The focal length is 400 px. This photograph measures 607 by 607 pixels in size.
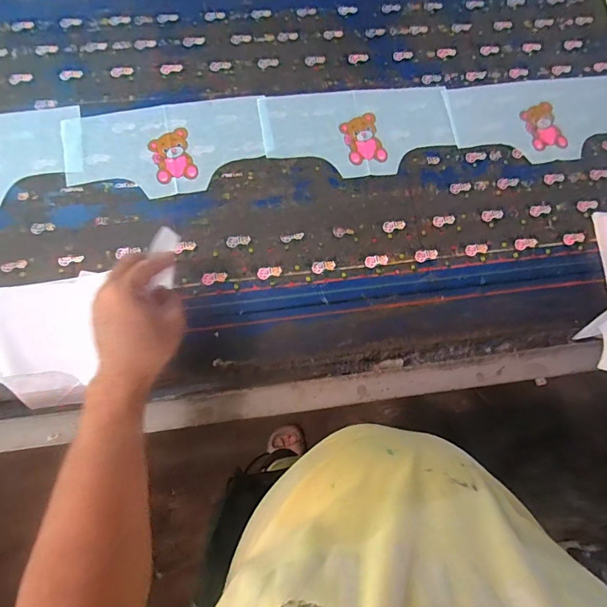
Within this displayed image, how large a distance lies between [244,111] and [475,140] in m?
0.369

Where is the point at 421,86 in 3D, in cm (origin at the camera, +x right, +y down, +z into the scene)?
(19.5, -35.9, 65.9)

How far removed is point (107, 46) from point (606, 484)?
1.875m

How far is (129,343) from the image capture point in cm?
38.5

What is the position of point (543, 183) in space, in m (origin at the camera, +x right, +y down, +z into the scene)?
(0.375, -0.187, 0.625)

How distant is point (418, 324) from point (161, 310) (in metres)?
0.342

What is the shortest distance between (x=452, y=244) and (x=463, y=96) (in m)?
0.261

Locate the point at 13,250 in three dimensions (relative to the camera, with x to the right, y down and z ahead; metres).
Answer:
(-0.400, -0.073, 0.550)

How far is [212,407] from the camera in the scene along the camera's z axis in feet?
1.713

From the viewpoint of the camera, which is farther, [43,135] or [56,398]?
[43,135]

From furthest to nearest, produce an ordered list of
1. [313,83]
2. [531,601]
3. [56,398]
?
[313,83], [56,398], [531,601]

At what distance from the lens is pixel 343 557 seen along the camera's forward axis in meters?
0.280

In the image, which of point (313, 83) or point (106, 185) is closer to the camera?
point (106, 185)

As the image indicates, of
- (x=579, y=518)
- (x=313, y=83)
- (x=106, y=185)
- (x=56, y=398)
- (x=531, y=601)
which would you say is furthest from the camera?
(x=579, y=518)

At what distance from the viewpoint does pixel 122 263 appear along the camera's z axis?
0.411m

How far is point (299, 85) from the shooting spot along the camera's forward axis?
2.112ft

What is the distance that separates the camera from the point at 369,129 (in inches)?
24.80

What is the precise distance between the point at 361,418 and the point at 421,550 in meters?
1.143

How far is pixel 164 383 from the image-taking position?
55.8 centimetres

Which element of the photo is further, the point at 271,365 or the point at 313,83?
the point at 313,83

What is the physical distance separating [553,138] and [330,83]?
371mm

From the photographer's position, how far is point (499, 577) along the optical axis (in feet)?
0.865

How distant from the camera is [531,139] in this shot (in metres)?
0.644
